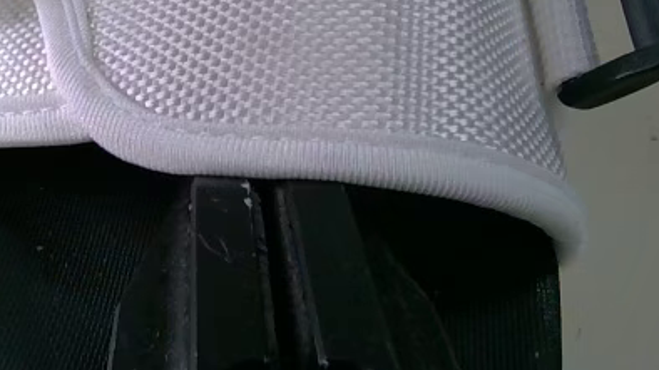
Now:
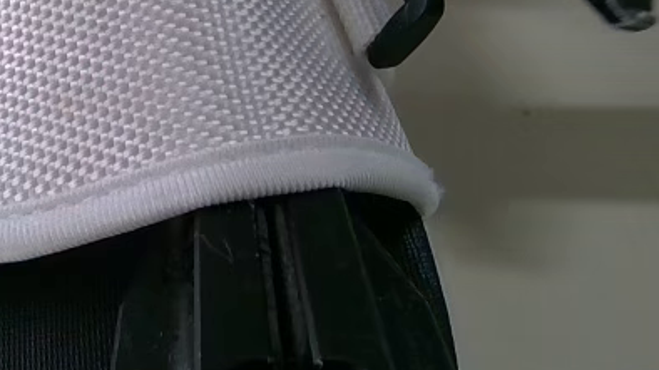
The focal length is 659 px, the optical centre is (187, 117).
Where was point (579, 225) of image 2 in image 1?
out of view
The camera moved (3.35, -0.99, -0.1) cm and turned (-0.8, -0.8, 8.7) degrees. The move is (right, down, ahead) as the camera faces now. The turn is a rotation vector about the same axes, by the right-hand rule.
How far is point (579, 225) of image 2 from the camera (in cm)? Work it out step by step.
In image 1: out of view, so can't triangulate
Depth ≈ 11.9 cm
